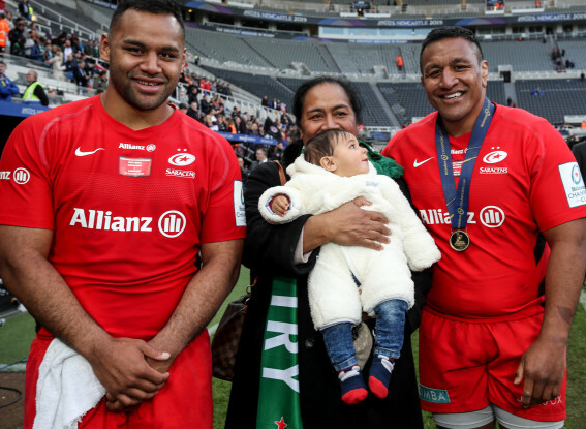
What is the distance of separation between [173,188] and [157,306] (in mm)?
428

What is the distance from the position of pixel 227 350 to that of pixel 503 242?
1.23 meters

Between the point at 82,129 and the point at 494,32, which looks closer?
the point at 82,129

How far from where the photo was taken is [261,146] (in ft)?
51.0

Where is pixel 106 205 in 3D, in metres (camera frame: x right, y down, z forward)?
(-0.65, -0.03, 1.59)

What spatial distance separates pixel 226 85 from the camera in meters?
26.0

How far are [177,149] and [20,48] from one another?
13506 mm

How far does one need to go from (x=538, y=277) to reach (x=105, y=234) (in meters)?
1.68

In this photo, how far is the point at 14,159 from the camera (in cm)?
154

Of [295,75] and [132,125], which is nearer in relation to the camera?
[132,125]

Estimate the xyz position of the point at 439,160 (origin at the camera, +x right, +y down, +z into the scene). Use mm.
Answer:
(632, -232, 1967)

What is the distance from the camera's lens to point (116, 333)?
160cm

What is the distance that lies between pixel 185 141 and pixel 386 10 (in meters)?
48.2

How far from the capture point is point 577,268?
1.66m

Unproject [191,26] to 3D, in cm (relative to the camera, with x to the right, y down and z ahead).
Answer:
(-846, -1571, 3798)

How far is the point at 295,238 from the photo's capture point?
1.65m

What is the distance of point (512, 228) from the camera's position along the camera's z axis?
1.82 metres

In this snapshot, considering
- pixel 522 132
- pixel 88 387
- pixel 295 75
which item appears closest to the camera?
pixel 88 387

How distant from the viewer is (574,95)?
34121mm

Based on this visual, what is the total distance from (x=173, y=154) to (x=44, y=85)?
34.6ft

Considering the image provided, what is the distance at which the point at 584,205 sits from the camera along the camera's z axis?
5.58ft

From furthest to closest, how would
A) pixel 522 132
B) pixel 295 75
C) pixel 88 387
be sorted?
pixel 295 75 → pixel 522 132 → pixel 88 387

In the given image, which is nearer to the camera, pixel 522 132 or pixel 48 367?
pixel 48 367
